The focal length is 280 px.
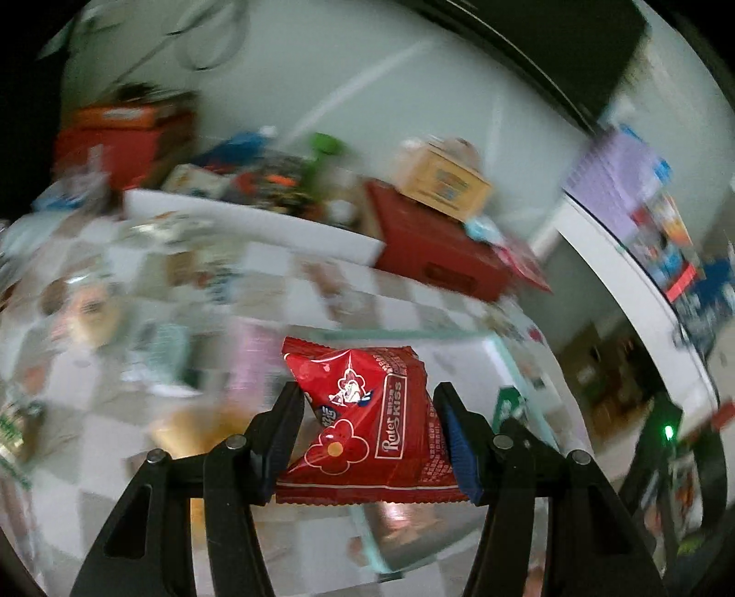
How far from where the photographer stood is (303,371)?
4.19 inches

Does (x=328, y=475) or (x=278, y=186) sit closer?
(x=328, y=475)

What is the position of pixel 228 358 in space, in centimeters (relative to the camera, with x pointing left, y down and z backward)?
(13.1, 4.0, -24.3)

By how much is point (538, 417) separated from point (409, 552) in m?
0.262

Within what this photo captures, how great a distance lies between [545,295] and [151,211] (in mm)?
1353

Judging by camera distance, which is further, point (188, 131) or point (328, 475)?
point (188, 131)

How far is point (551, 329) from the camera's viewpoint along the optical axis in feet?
4.316

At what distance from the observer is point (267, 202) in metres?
0.460

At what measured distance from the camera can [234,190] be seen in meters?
0.452

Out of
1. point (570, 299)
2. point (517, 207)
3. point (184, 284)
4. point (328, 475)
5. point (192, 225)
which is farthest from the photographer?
point (570, 299)

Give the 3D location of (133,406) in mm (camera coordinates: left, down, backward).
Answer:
(193, 75, -167)

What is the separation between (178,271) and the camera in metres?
0.265

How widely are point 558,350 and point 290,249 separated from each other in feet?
5.983

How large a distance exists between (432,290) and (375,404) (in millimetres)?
392

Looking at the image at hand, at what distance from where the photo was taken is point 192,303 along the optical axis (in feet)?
0.838

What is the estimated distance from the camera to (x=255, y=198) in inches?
17.81

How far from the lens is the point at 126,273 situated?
8.95 inches

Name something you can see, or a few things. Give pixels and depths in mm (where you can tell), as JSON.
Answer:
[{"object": "tan carton", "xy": [448, 182], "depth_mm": 574}, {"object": "red snack packet", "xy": [368, 427], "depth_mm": 85}, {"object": "orange-red box", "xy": [124, 133]}, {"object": "red box", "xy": [437, 248], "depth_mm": 524}]
